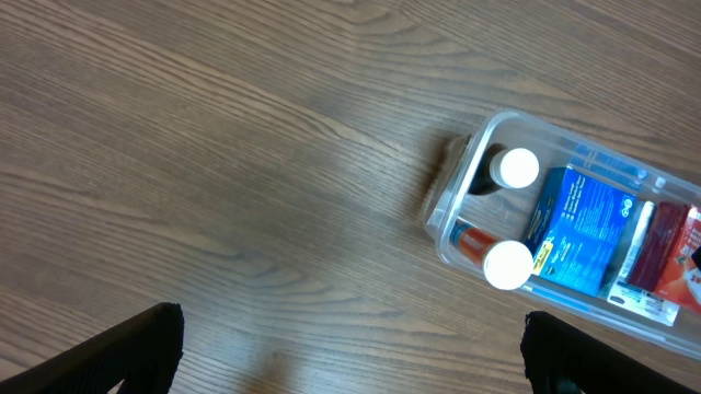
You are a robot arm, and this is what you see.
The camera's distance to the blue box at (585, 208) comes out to 34.9 centimetres.
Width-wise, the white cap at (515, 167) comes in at 3.3 centimetres.
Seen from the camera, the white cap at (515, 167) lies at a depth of 25.9 centimetres.
